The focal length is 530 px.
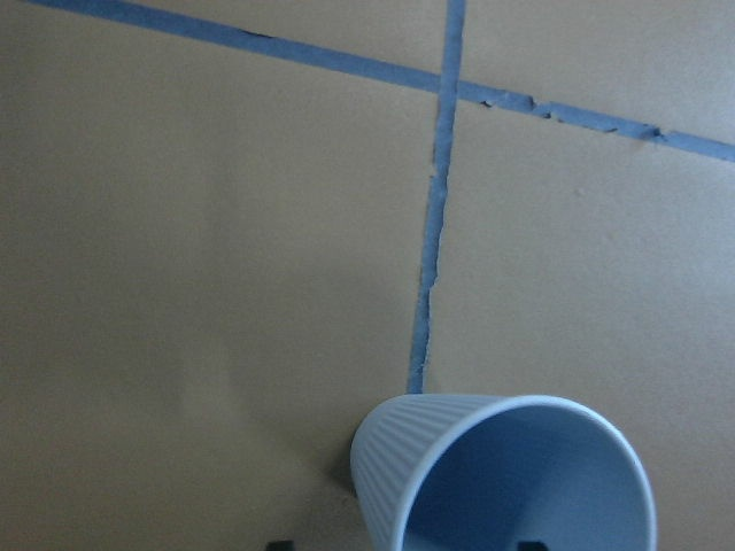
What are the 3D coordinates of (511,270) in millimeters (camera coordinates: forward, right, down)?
(300, 81, -5)

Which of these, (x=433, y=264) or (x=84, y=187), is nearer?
(x=84, y=187)

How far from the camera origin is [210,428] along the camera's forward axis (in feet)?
0.82

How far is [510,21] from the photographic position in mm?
310

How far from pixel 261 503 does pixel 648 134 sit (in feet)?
1.02

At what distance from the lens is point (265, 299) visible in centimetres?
26.0

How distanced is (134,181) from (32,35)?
78 millimetres

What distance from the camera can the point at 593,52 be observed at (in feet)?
1.07

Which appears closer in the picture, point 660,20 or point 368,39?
point 368,39

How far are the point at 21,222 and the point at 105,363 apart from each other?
0.236 ft

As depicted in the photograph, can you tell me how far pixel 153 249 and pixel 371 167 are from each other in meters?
0.12

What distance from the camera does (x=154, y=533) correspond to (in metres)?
0.24

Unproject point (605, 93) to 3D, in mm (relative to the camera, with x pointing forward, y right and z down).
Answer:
(326, 145, -113)

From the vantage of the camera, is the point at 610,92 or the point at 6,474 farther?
the point at 610,92

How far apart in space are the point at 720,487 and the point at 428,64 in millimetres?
318

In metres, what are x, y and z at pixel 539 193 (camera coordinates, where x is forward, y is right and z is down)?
(0.307, 0.098, -0.049)

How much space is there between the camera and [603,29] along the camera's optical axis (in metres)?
0.33

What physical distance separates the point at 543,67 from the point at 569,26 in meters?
0.03

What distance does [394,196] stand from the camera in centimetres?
28.3

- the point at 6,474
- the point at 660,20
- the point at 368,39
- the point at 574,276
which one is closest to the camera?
the point at 6,474

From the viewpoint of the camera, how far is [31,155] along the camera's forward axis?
0.24 meters

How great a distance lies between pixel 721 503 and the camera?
33.7 centimetres

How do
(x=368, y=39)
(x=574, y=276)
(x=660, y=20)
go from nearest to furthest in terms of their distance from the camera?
(x=368, y=39) < (x=574, y=276) < (x=660, y=20)
